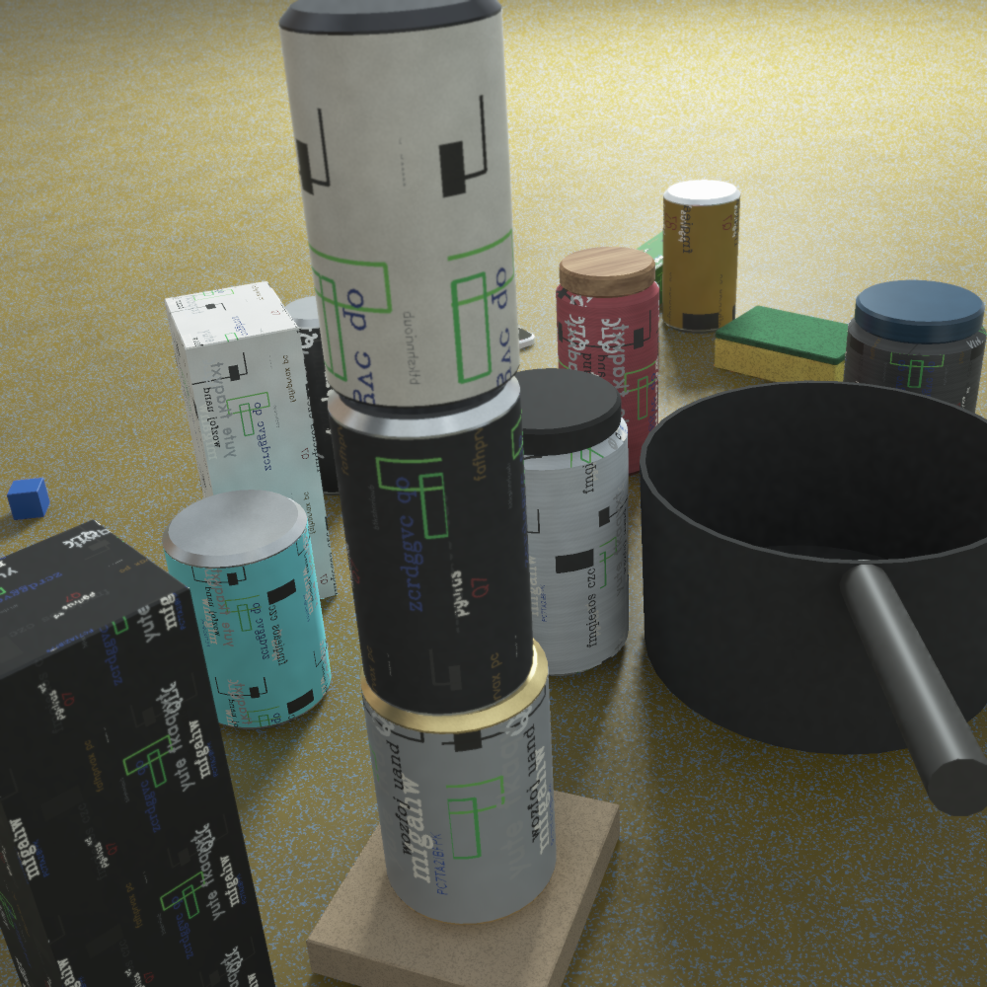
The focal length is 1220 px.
Which is more close to camera, the can near 467,802 or the spot at pixel 360,401? Tell me briefly. Pretty sure it's the spot at pixel 360,401.
Please compare the jar near 575,516 and the sponge near 782,346 and say which is nearer to the camera. Tell me briefly. It looks like the jar is nearer.
How much distance separates the camera from the spot at pixel 157,14? A rough figure will do. Tell me briefly. Roughly 3.17 m.
which one is more distant the spot at pixel 624,606 or the spot at pixel 450,551
Tell me briefly. I think the spot at pixel 624,606.
